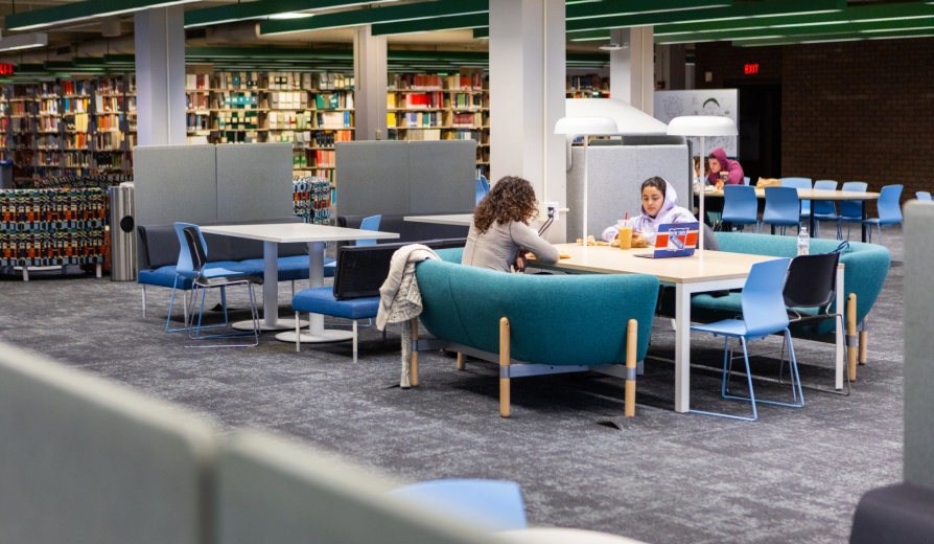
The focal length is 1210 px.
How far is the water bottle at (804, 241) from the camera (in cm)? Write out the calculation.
Edges: (803, 226), (803, 255)
Actual span ≈ 17.0 cm
Span in pixels = 255 - 226 = 29 px
Depth = focal length × actual span / span in pixels = 1210 × 17.0 / 29 = 709.3 cm
